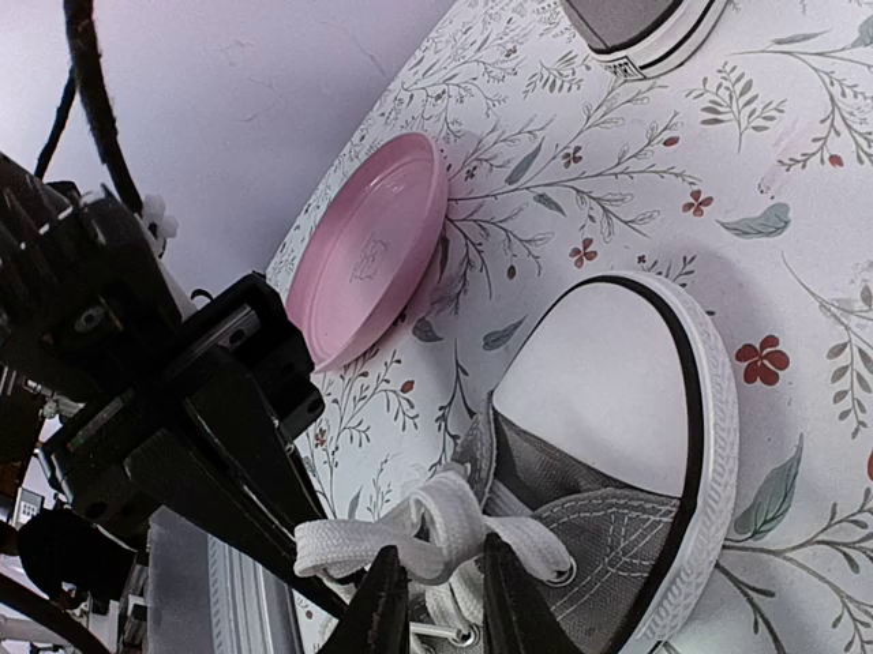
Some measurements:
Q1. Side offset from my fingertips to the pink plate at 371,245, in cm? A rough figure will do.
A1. left by 5

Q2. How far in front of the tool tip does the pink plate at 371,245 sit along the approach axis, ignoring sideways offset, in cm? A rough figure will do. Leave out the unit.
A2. 28

